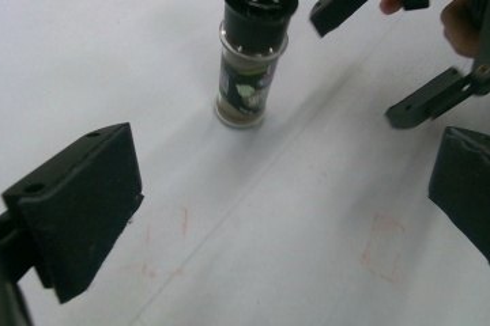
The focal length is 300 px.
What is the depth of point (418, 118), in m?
0.157
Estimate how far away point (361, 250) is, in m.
0.209
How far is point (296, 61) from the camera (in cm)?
28.8
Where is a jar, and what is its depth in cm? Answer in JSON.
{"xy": [247, 75], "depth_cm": 18.4}
